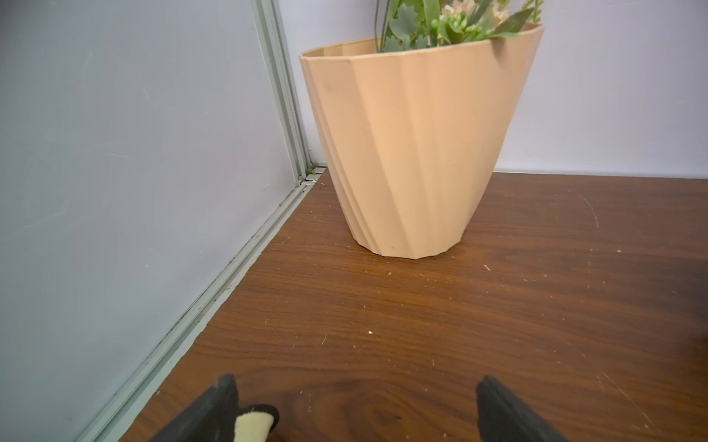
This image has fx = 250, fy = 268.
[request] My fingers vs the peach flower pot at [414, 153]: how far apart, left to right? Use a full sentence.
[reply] With respect to the gripper tips, the lateral displacement of the peach flower pot at [414, 153] is 4.5 centimetres right.
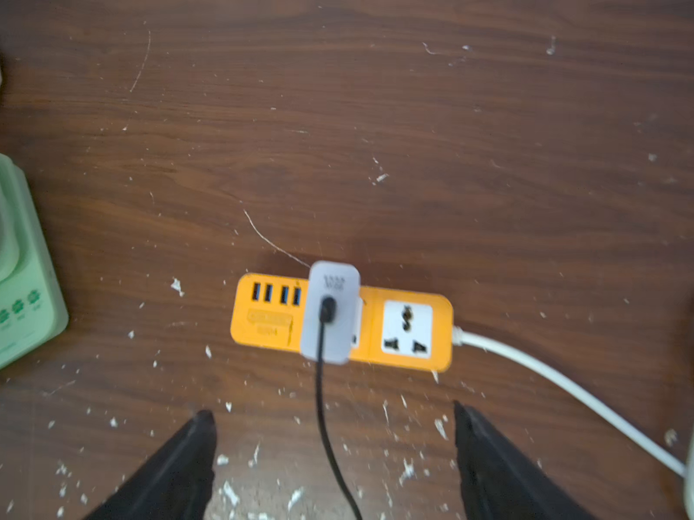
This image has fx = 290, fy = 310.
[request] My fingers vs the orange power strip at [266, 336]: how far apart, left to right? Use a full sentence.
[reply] With respect to the gripper tips, the lateral displacement of the orange power strip at [266, 336] is 5.0 centimetres left.
